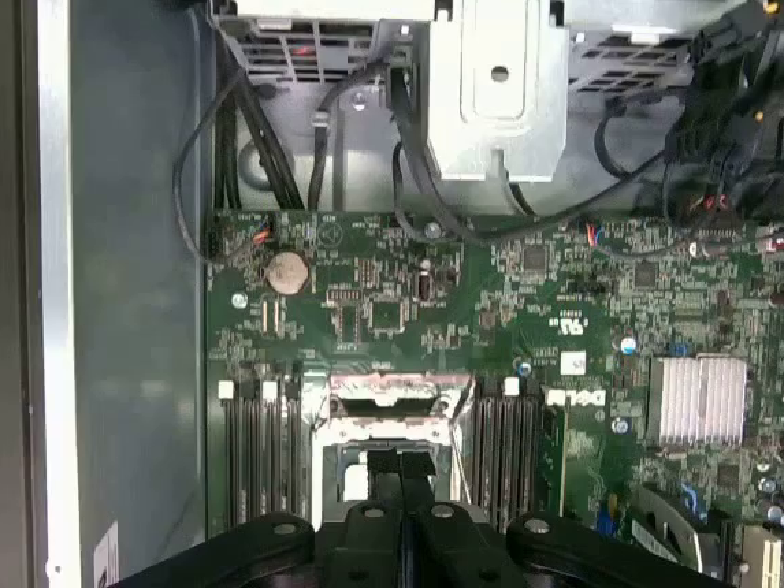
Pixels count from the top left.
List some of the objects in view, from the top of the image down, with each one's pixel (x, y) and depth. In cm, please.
- black cable: [326, 104], 26.3 cm
- black cable: [617, 107], 28.7 cm
- black cable: [207, 116], 25.3 cm
- black cable: [272, 157], 28.2 cm
- black cable: [226, 163], 27.4 cm
- black cable: [411, 231], 27.6 cm
- black cable: [684, 238], 28.2 cm
- silver heat sink: [701, 399], 27.9 cm
- black RAM slot: [241, 434], 27.4 cm
- black RAM slot: [272, 439], 27.6 cm
- black RAM slot: [255, 458], 27.6 cm
- black RAM slot: [229, 514], 27.8 cm

